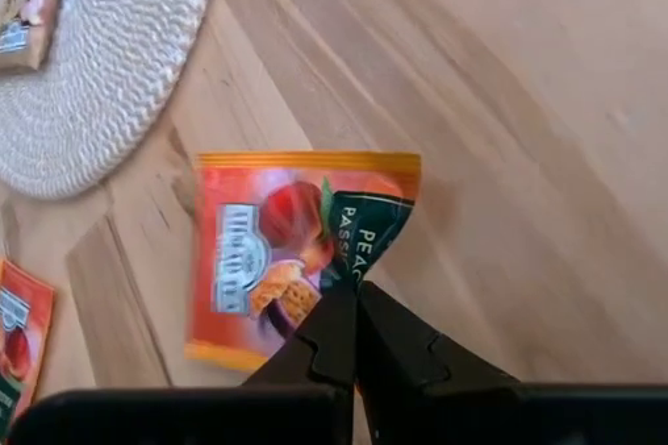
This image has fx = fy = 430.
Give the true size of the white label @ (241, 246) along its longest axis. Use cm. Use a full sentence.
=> Measured along its longest side, the white label @ (241, 246) is about 3.2 centimetres.
